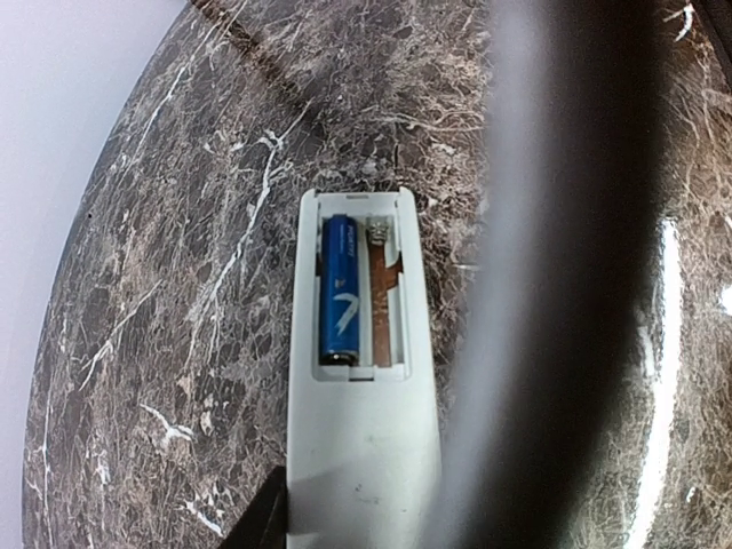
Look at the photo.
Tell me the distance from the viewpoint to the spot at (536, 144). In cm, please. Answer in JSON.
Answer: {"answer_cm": 20.1}
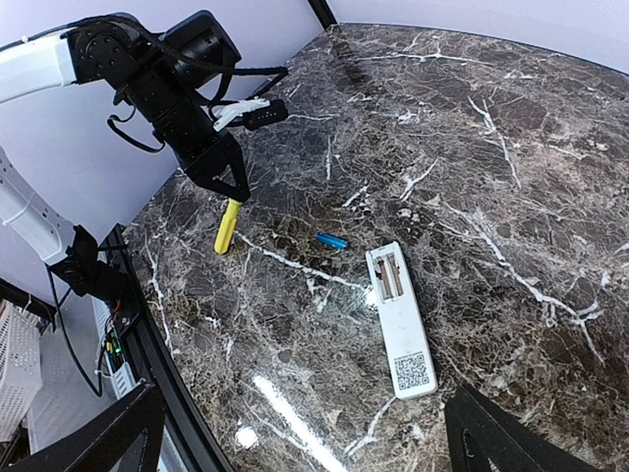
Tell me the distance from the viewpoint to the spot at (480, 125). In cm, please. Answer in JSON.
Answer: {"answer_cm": 36.8}
